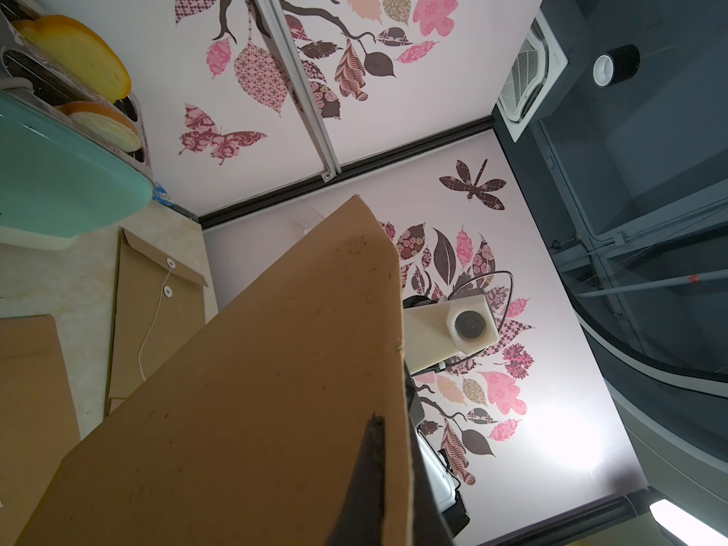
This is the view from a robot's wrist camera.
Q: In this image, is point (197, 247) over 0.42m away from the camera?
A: yes
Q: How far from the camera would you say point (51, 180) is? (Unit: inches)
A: 13.9in
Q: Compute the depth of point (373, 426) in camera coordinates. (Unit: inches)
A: 3.5in
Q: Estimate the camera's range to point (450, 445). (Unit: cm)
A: 79.9cm
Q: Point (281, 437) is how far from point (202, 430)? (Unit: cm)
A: 5.9cm
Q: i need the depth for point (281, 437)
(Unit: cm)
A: 12.0cm
